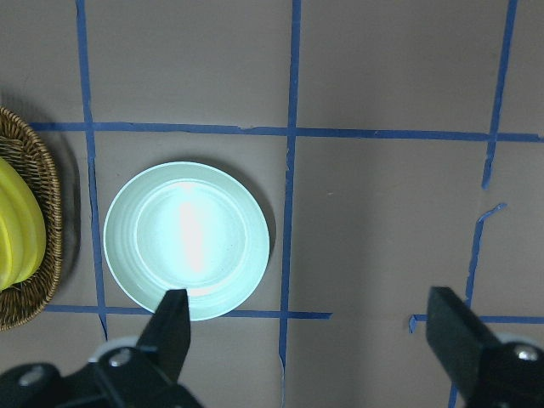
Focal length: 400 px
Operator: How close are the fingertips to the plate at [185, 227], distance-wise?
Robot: 352 millimetres.
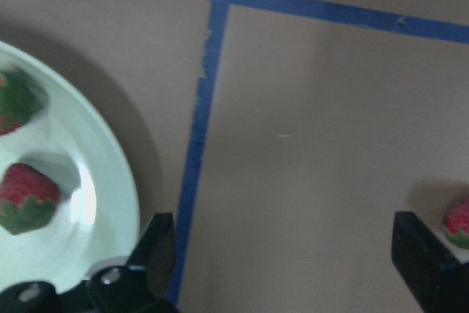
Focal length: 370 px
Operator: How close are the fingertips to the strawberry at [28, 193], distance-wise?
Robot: 135 millimetres.
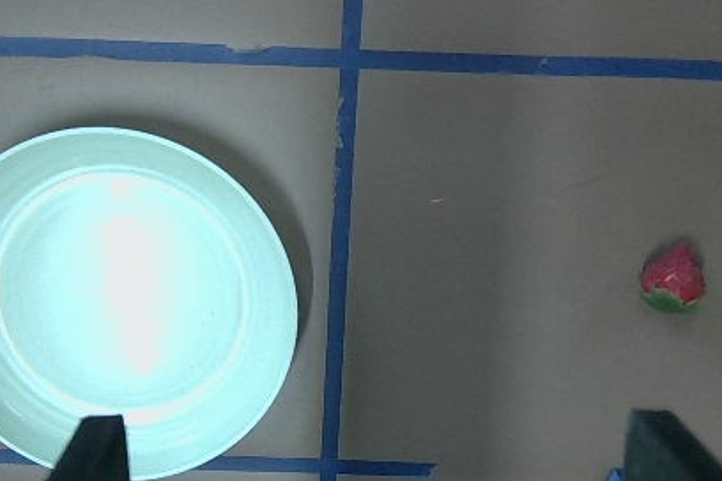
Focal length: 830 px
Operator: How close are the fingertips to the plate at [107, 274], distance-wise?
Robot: 318 millimetres.
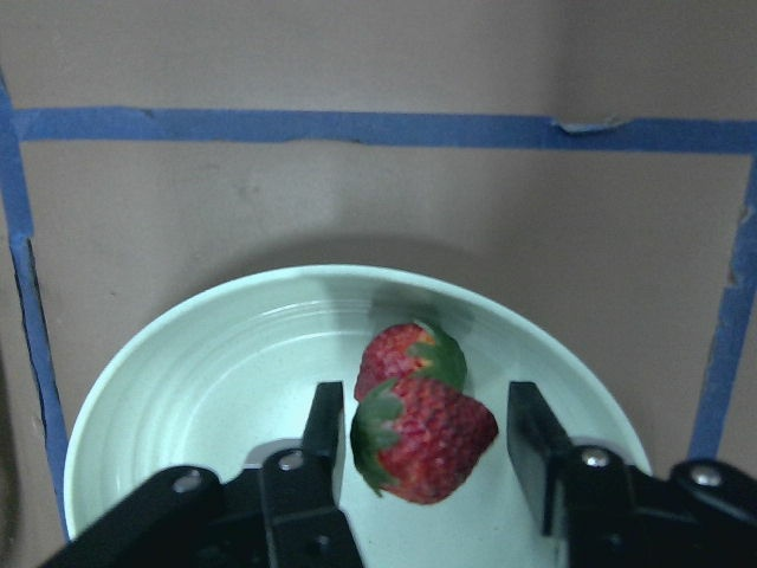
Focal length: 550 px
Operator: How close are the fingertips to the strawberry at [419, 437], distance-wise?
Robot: 21 millimetres.
